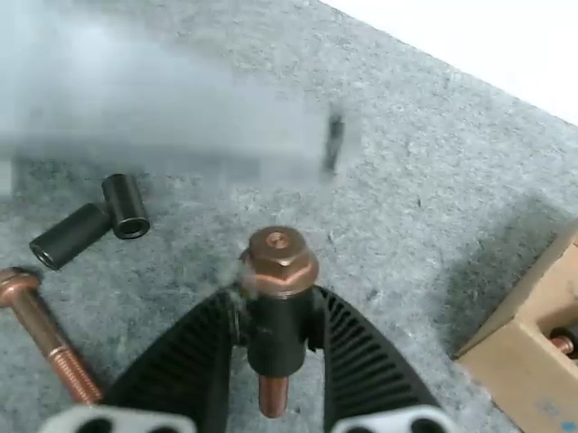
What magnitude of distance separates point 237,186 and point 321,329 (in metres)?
0.160

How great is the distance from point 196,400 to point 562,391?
0.516ft

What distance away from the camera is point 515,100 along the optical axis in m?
0.394

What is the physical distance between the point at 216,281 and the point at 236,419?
6.6cm

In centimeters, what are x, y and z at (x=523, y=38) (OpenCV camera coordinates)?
(20.4, -16.3, 37.2)

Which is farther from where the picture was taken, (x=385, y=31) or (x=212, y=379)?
(x=385, y=31)

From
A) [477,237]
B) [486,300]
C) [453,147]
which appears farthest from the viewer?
[453,147]

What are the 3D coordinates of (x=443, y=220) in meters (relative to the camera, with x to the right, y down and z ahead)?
(0.096, 0.003, 0.271)

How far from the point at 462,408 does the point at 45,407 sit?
0.181 meters

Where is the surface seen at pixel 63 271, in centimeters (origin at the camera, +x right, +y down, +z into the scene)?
(-11.4, 2.7, 19.7)

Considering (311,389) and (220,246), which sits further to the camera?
(220,246)

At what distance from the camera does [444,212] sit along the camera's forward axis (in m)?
0.277

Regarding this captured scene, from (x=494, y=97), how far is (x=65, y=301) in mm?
388

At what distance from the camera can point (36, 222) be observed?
21.1 centimetres

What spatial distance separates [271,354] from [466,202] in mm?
224

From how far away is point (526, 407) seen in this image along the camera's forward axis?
182 millimetres

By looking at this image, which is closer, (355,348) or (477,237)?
(355,348)

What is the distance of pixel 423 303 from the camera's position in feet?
0.741

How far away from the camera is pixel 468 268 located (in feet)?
0.817

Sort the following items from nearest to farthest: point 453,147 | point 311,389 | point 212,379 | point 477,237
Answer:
point 212,379 → point 311,389 → point 477,237 → point 453,147

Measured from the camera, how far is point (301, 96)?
0.328 metres

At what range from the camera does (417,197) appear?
0.281 meters

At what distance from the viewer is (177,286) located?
0.204m
